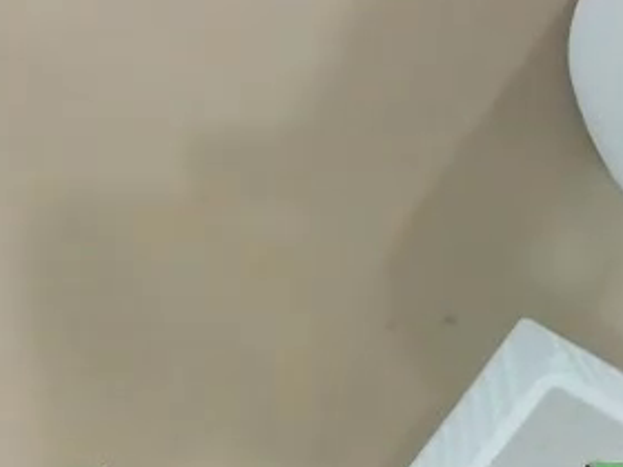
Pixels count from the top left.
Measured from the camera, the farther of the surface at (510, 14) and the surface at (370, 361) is the surface at (370, 361).
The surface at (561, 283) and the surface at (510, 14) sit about 0.116 m from each other.
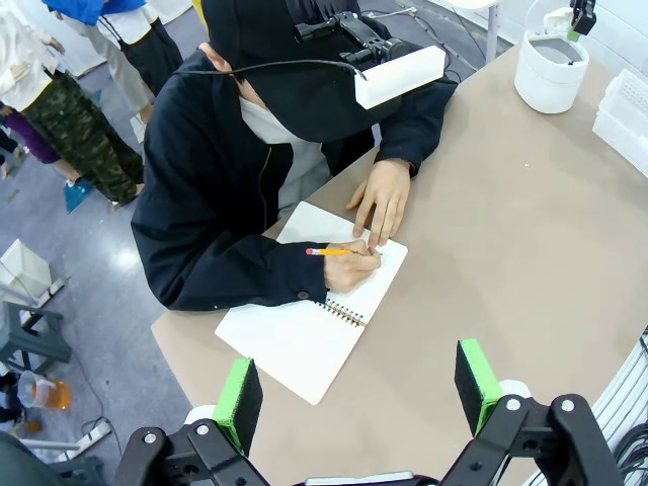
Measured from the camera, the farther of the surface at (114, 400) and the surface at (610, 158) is the surface at (114, 400).
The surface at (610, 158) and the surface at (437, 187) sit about 0.392 m from each other.
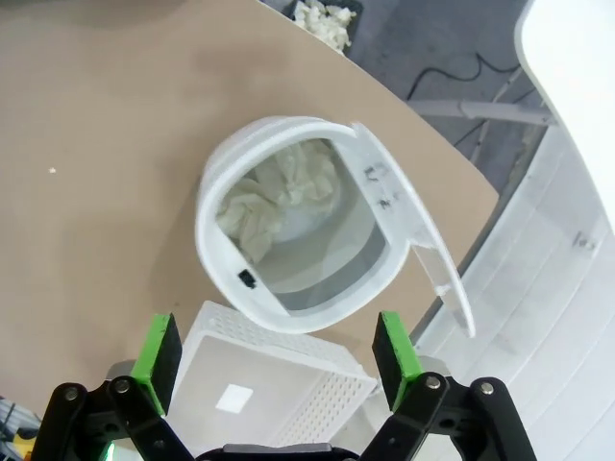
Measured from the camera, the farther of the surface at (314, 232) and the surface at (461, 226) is the surface at (461, 226).
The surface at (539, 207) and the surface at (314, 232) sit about 1.466 m from each other.
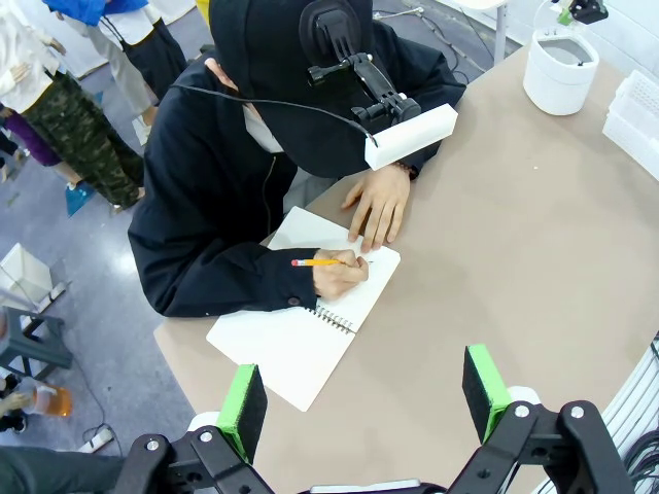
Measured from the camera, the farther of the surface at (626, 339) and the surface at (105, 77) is the surface at (105, 77).
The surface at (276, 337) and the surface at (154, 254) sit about 0.234 m from each other.
